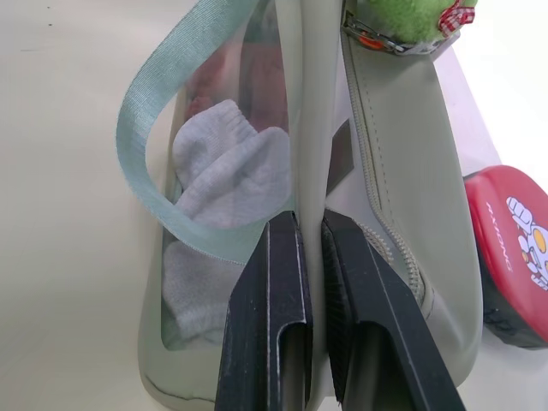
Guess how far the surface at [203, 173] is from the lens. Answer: It's about 18.0 centimeters away.
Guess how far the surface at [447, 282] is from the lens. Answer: It's about 10.3 centimeters away.
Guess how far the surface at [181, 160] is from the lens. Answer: It's about 18.9 centimeters away.
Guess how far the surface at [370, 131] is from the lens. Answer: It's about 12.0 centimeters away.
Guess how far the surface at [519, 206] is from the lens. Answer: It's about 35.3 centimeters away.
